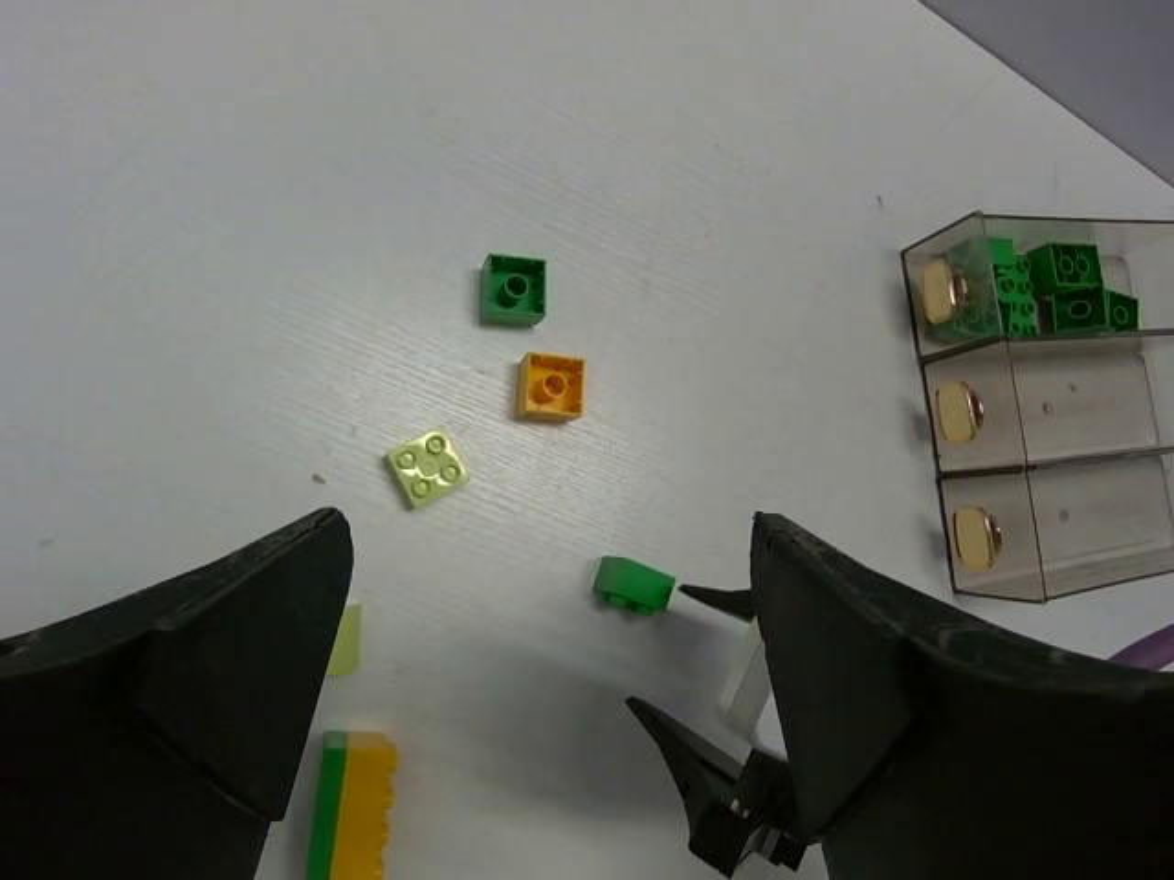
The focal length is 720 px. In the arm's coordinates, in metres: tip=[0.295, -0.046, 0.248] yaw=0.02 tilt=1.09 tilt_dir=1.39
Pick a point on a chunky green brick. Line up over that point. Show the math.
Chunky green brick: at (510, 283)
Going straight down, the gripper lands at: (404, 552)
Gap right in the image ≈ 0.047 m
Gap up in the image ≈ 0.143 m
Image right, in the arm's axes = (cos(yaw), sin(yaw)) = (cos(0.02), sin(0.02)) = (1.000, 0.020)
Image up, in the arm's axes = (-sin(yaw), cos(yaw)) = (-0.020, 1.000)
Move = gap right × image right + gap up × image up = 0.047 × (1.000, 0.020) + 0.143 × (-0.020, 1.000) = (0.044, 0.144) m
Target = tip + move = (0.295, -0.046) + (0.044, 0.144) = (0.339, 0.098) m
Distance to move = √(0.044² + 0.144²) = 0.151 m
Lined up already (within 0.02 m)? 0.151 ≥ 0.02, so no
